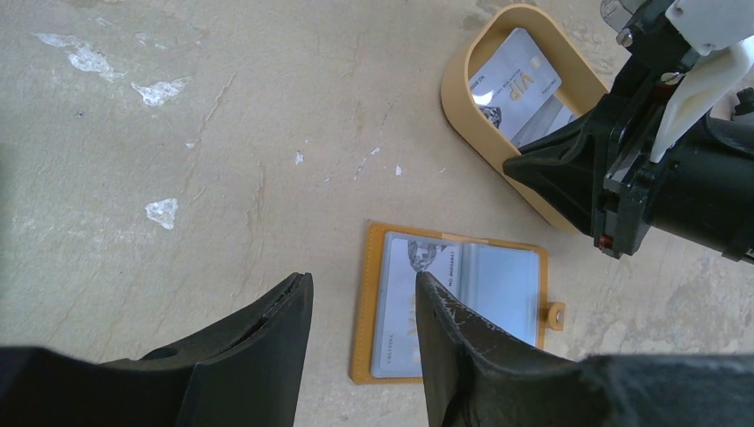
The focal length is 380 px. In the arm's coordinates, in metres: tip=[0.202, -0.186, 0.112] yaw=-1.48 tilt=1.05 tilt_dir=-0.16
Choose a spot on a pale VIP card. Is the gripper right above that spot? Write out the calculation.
Pale VIP card: at (417, 253)
Spot straight below the gripper: (304, 281)
Offset right in the image: about 0.074 m
Offset up in the image: about 0.019 m
Image right, in the arm's axes = (cos(yaw), sin(yaw)) = (cos(-1.48), sin(-1.48)) = (0.091, -0.996)
Image up, in the arm's axes = (-sin(yaw), cos(yaw)) = (0.996, 0.091)
Move = offset right * image right + offset up * image up = 0.074 * (0.091, -0.996) + 0.019 * (0.996, 0.091) = (0.026, -0.072) m
Goal = tip + move = (0.202, -0.186) + (0.026, -0.072) = (0.228, -0.258) m
Distance to move = sqrt(0.026^2 + (-0.072)^2) = 0.077 m
Lined up (within 0.02 m)? 0.077 >= 0.02, so no
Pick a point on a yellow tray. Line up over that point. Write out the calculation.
Yellow tray: at (582, 89)
Spot straight below the gripper: (304, 281)
Offset right in the image: about 0.212 m
Offset up in the image: about 0.155 m
Image right, in the arm's axes = (cos(yaw), sin(yaw)) = (cos(-1.48), sin(-1.48)) = (0.091, -0.996)
Image up, in the arm's axes = (-sin(yaw), cos(yaw)) = (0.996, 0.091)
Move = offset right * image right + offset up * image up = 0.212 * (0.091, -0.996) + 0.155 * (0.996, 0.091) = (0.174, -0.197) m
Goal = tip + move = (0.202, -0.186) + (0.174, -0.197) = (0.376, -0.383) m
Distance to move = sqrt(0.174^2 + (-0.197)^2) = 0.263 m
Lined up already (within 0.02 m)? 0.263 >= 0.02, so no
